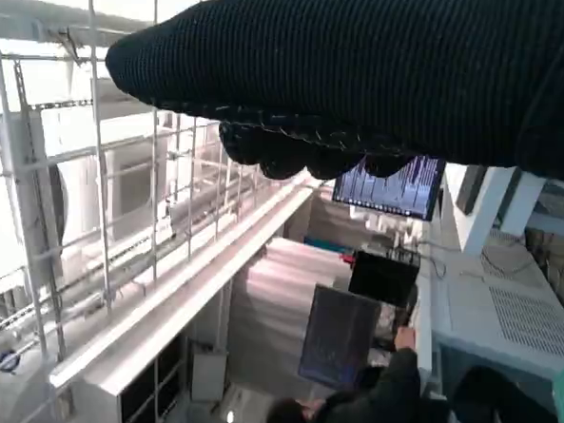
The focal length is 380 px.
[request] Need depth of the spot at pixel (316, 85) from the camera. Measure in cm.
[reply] around 6.2 cm
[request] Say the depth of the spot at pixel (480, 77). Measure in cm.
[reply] around 5.3 cm
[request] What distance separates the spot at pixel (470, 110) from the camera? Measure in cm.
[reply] around 5.5 cm
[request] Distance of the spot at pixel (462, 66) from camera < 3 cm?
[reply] nope
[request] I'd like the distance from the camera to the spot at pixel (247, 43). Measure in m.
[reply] around 0.064 m
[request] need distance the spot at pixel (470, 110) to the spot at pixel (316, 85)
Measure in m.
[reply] around 0.023 m
